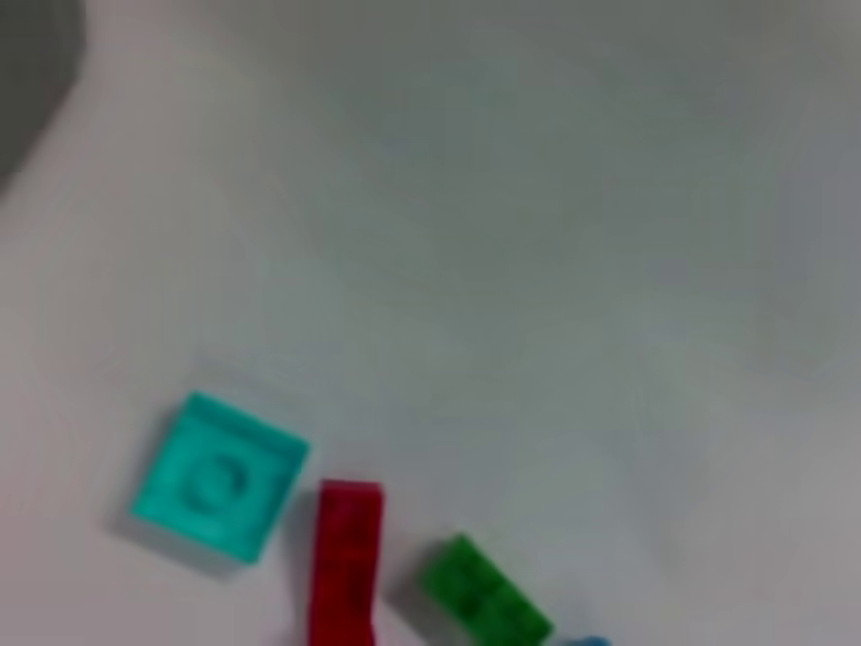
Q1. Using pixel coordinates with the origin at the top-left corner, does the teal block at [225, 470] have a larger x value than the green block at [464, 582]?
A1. No

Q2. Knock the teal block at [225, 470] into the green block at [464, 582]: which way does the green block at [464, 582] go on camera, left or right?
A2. Right

